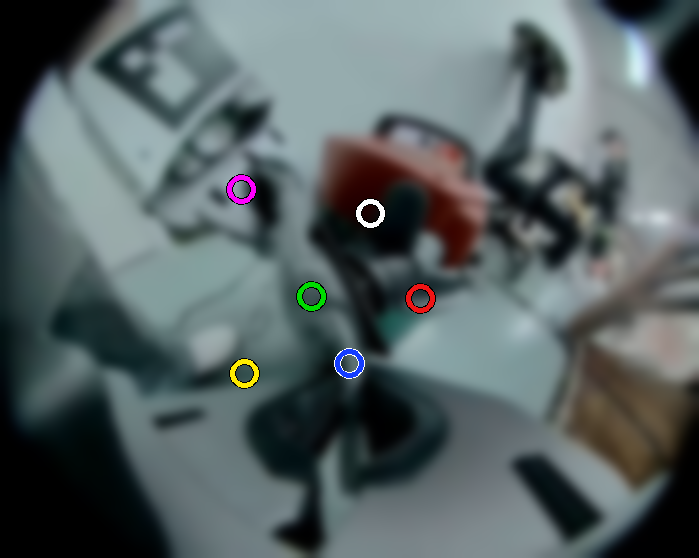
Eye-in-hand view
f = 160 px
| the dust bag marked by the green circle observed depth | 9.3 centimetres |
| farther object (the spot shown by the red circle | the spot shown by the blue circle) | the spot shown by the red circle |
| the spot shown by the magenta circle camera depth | 8.9 centimetres |
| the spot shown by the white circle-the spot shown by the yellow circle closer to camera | the spot shown by the white circle |
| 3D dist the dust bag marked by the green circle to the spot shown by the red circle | 14.1 centimetres |
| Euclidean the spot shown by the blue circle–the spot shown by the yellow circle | 47.5 centimetres |
